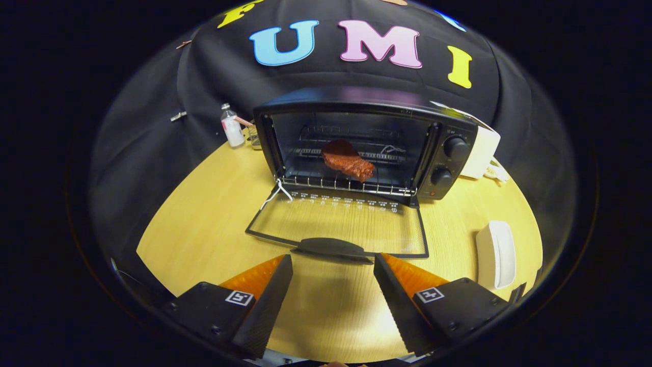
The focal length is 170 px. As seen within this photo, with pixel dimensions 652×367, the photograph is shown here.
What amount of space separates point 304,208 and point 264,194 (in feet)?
0.324

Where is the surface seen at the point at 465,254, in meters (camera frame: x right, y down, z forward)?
(0.221, 0.120, 0.188)

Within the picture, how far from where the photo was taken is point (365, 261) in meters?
0.209

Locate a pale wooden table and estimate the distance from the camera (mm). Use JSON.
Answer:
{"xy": [204, 224], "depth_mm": 267}

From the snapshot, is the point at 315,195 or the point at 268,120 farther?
the point at 315,195

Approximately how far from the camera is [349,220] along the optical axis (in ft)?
0.876

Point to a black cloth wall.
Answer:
(147, 137)

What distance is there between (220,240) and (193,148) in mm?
740

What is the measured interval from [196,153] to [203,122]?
0.643 ft

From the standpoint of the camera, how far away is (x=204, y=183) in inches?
14.67

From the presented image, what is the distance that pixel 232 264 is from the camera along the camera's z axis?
0.205 metres

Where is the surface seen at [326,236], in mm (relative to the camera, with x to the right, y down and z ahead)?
(-7, 82, 248)

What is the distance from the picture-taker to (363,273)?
0.198 meters

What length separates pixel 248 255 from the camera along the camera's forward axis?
22.1cm

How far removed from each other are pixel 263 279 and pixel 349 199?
229 millimetres

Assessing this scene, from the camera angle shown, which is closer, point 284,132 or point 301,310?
point 301,310

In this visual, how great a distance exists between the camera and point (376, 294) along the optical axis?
0.170 metres

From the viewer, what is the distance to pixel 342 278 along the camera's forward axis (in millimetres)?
195

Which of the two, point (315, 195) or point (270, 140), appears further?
point (315, 195)
